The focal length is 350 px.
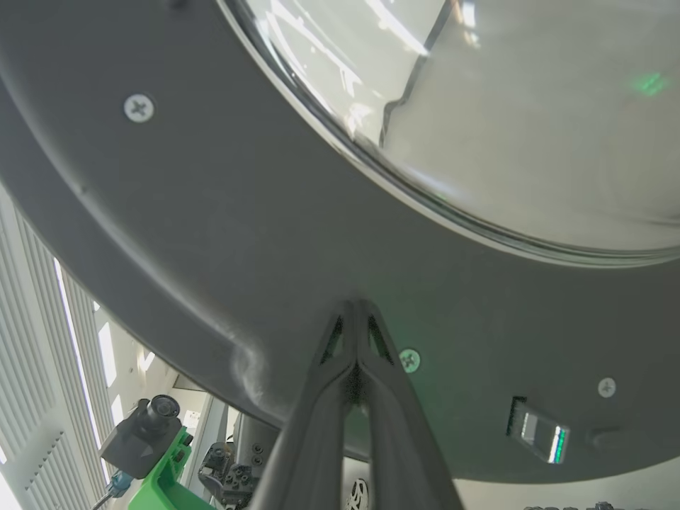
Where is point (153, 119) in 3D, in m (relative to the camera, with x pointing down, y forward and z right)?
(-0.040, 0.101, -0.056)

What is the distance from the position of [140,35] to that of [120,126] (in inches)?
1.17

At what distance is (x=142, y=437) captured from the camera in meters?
0.173

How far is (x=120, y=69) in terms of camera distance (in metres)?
0.099

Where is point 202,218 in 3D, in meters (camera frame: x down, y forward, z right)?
(-0.011, 0.106, -0.042)

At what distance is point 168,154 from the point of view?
0.103 metres

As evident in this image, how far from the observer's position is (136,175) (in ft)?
0.331

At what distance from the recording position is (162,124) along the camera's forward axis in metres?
0.102

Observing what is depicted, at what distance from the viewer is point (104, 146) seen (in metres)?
0.100

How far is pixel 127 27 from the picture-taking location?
103 mm

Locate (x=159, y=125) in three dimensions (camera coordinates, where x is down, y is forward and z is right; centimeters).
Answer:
(-3.9, 10.2, -5.4)

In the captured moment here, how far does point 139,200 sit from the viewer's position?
0.334ft

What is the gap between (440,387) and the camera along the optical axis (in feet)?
0.381
